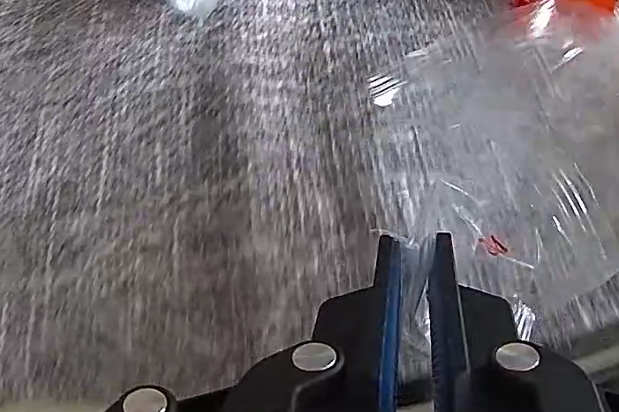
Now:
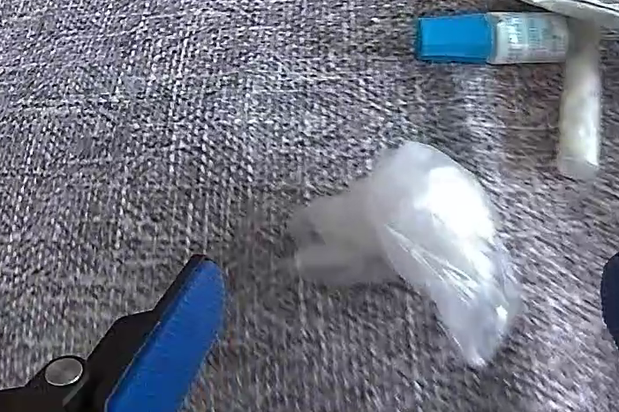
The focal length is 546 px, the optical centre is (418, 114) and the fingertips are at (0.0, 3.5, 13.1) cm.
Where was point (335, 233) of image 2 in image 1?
out of view
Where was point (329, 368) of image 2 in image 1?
[100, 51]
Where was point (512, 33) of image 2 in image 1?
out of view
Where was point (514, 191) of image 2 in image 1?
out of view
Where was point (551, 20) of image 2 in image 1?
out of view
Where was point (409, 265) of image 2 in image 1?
out of view
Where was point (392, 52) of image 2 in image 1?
out of view
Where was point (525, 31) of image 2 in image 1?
out of view
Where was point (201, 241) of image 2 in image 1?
out of view
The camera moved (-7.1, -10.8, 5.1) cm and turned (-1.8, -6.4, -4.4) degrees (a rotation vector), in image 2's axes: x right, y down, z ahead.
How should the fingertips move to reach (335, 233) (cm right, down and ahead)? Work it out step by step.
Same point in image 1: out of view, so can't triangulate
Depth ≈ 15.1 cm
Right of the camera ≈ -2.4 cm
Down from the camera ≈ 3.4 cm
From the fingertips = (right, down, depth) - fingertips = (-2.4, 3.4, 15.1) - (0.0, 3.5, 13.1) = (-2.4, -0.1, 2.0) cm
Between the fingers? no
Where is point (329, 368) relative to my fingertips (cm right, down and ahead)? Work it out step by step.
Same point in image 1: (100, 51)
Lens distortion: too large to triangulate
Depth ≈ 13.7 cm
Right of the camera ≈ -2.4 cm
Down from the camera ≈ 7.0 cm
From the fingertips = (right, down, depth) - fingertips = (-2.4, 7.0, 13.7) - (0.0, 3.5, 13.1) = (-2.4, 3.5, 0.6) cm
Between the fingers? no
